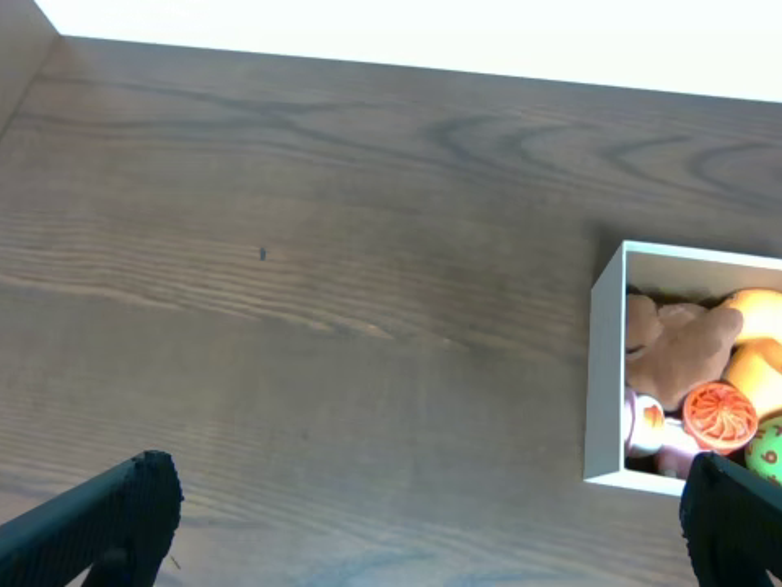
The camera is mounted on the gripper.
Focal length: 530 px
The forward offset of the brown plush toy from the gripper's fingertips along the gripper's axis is 11 inches.
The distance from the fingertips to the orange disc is 15 inches.
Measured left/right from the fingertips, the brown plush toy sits 8 inches right.
